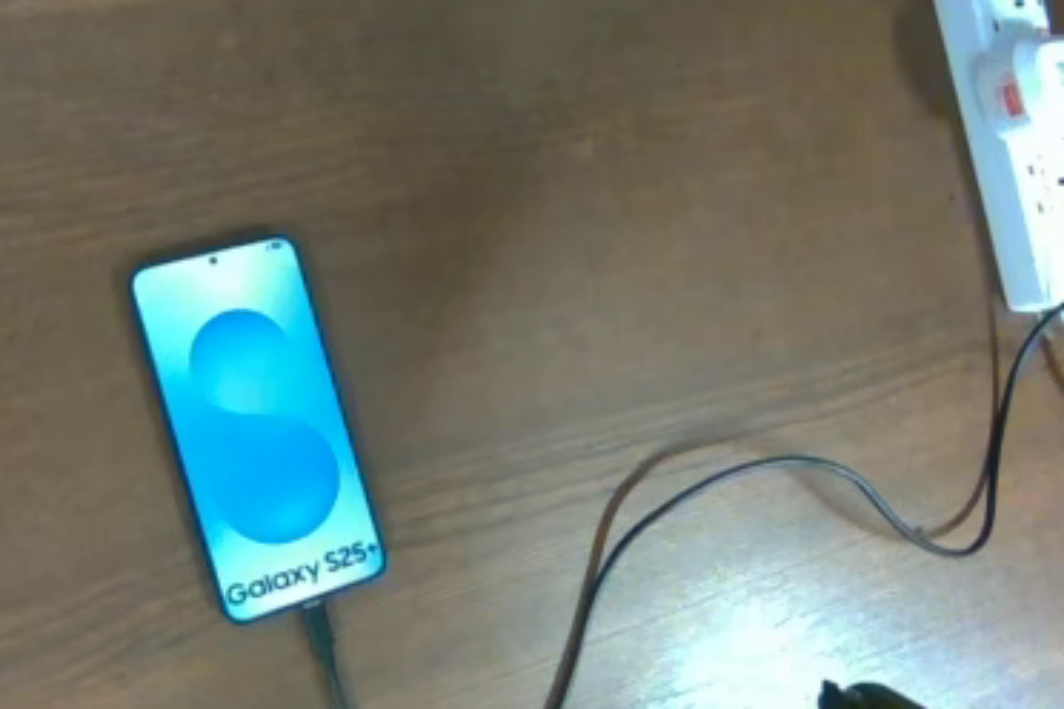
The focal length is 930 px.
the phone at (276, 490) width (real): 7.3 centimetres
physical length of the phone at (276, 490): 15.7 centimetres
